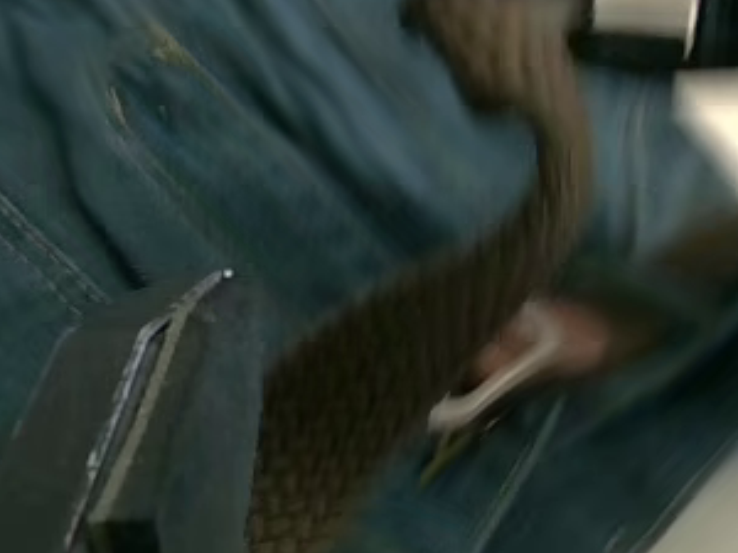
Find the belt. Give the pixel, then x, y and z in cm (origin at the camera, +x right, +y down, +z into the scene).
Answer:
(471, 305), at (2.2, 0.6, 20.4)

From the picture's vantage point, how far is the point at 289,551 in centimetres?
15.5

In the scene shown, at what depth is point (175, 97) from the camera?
264 millimetres

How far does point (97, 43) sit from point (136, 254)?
0.072 meters

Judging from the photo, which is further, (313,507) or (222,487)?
(313,507)

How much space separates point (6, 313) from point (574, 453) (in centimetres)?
13.7

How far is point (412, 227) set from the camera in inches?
10.32

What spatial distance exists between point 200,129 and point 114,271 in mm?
54

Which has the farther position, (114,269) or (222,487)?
(114,269)

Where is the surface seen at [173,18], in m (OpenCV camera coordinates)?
(-0.056, -0.074, 0.282)

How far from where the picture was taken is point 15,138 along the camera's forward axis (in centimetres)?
23.7

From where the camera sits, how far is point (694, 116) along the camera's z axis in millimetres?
382

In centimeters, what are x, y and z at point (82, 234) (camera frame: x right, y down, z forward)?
(-6.6, -1.0, 22.7)

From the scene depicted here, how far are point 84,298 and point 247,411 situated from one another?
138mm

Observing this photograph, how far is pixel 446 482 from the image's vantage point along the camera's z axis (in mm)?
221

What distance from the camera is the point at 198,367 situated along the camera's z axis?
0.236 ft

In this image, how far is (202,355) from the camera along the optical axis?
73 millimetres
